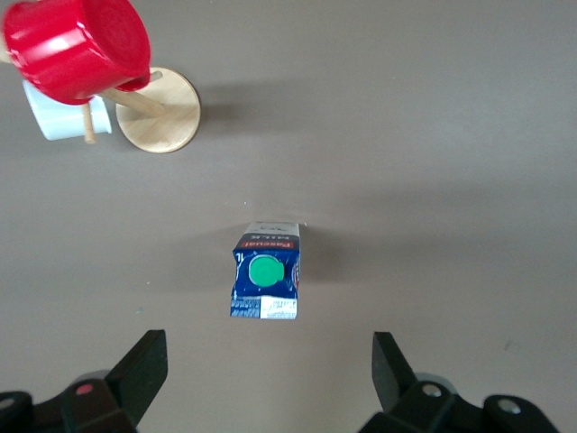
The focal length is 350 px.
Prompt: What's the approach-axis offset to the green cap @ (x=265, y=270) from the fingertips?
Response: 20.2 cm

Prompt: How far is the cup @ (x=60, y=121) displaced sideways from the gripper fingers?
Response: left 23.5 cm

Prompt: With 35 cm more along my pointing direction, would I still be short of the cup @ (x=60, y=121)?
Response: no

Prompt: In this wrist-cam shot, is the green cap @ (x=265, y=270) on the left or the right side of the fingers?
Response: left

